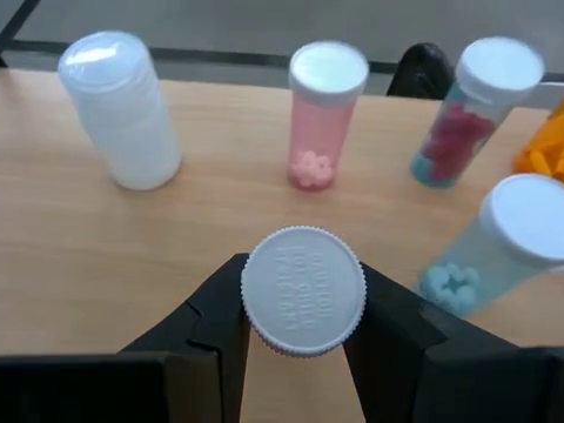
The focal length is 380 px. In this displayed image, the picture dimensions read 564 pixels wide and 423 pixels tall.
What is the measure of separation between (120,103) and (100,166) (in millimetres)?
59

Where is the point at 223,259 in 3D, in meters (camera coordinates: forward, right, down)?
(0.160, -0.024, 0.020)

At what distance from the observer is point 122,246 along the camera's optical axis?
16.1 centimetres

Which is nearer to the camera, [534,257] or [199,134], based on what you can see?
[534,257]

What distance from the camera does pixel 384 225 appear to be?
0.561ft

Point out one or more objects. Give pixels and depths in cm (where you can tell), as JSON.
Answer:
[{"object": "white bottle", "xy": [120, 112], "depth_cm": 13.6}, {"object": "white-capped bottle", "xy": [304, 290]}]

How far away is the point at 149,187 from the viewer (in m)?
0.174

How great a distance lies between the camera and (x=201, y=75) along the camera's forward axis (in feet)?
4.942

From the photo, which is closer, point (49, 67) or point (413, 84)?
point (413, 84)

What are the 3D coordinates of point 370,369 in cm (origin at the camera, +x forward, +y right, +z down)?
(8.0, 1.8, 3.3)

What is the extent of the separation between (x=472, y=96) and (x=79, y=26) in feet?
6.495

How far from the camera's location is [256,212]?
172 millimetres

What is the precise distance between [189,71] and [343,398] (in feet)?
5.169

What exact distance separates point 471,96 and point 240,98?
0.116 metres

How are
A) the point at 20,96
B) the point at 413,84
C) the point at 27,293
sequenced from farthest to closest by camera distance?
the point at 413,84 > the point at 20,96 > the point at 27,293

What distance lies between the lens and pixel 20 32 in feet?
5.367

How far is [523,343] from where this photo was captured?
0.148m

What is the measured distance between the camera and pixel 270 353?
14.2cm
